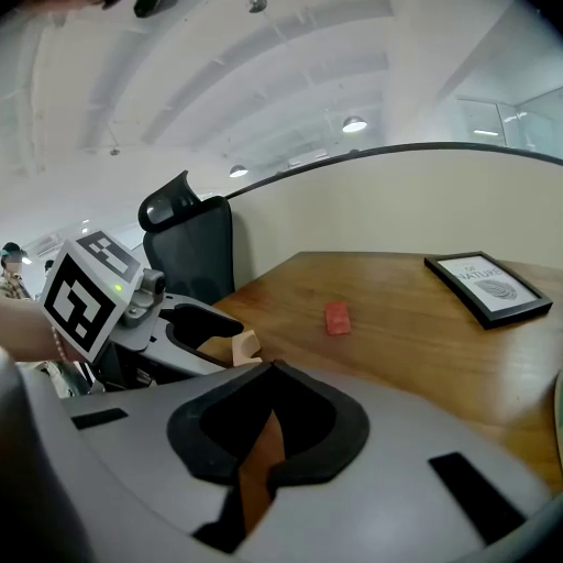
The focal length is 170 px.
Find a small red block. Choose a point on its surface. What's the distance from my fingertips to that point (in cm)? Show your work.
Where the fingertips would meet: at (264, 356), depth ≈ 10.7 cm
Small red block: at (337, 311), depth ≈ 20.9 cm
Ahead = object depth - fingertip depth = 20.9 - 10.7 = 10.2 cm
Right of the fingertips ≈ 8.9 cm
Down from the fingertips ≈ -0.9 cm
Total distance = √(ahead² + right² + down²) = √(10.2² + 8.9² + (-0.9)²) = 13.6 cm
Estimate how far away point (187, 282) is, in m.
0.650
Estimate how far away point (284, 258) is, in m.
0.626
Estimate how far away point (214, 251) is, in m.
0.582
